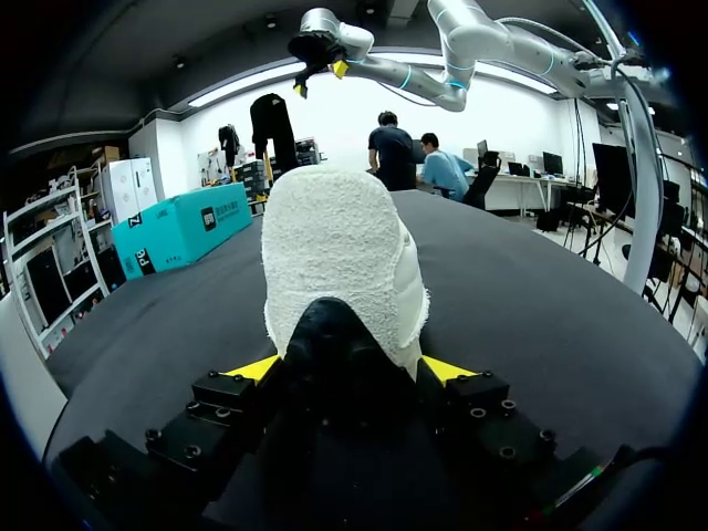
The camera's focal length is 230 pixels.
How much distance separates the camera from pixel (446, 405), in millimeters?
69
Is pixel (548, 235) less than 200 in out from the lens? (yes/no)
Yes.
